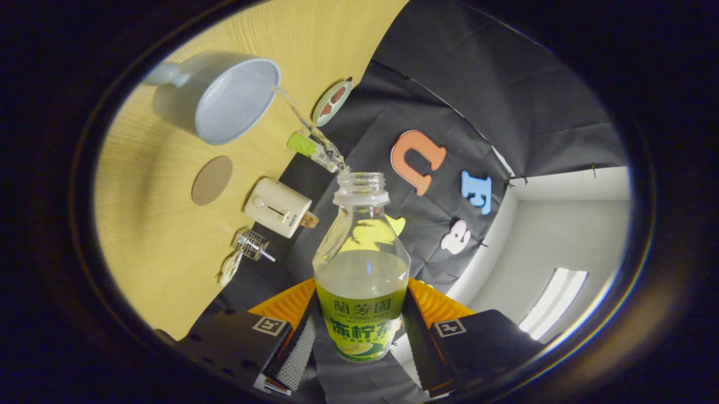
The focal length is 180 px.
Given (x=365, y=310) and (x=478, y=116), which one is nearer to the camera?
(x=365, y=310)

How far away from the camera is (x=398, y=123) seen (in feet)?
2.52

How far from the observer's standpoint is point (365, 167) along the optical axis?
0.78 m

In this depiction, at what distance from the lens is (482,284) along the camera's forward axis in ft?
4.05

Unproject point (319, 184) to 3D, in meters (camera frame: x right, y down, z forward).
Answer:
(-0.190, -0.101, 0.742)

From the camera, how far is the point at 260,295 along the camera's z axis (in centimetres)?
71.8

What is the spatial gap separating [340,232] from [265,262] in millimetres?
808

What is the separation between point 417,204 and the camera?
90.4 cm

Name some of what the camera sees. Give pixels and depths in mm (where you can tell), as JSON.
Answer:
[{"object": "bottle", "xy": [361, 264], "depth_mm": 97}, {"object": "dial", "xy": [259, 202], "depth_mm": 451}, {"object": "round flat brownish coaster", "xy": [212, 180]}, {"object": "green cap", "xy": [310, 147]}, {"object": "wooden table", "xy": [145, 224]}, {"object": "round patterned disc", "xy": [332, 102]}]

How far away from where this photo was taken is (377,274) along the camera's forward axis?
0.314 ft

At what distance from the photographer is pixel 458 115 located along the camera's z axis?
2.723ft

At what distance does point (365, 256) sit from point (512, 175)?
1.58 meters

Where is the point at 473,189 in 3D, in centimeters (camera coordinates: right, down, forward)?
(69.0, -12.0, 99.9)

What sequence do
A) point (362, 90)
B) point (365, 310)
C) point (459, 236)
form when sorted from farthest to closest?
point (459, 236)
point (362, 90)
point (365, 310)

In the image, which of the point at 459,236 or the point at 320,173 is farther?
the point at 459,236

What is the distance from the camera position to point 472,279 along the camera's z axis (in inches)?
47.30

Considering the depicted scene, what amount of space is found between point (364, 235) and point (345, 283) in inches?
1.32

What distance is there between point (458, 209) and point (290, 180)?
93.2 centimetres
